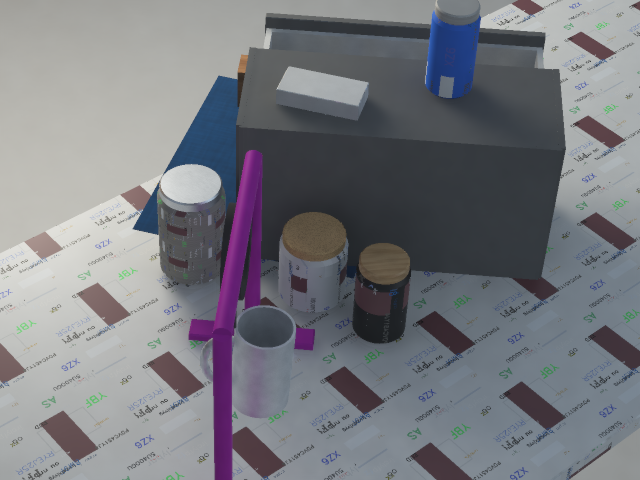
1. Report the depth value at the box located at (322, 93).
191cm.
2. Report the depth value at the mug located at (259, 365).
166cm.
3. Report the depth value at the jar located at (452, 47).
189cm.
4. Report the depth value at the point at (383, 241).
201cm.
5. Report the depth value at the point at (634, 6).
253cm.
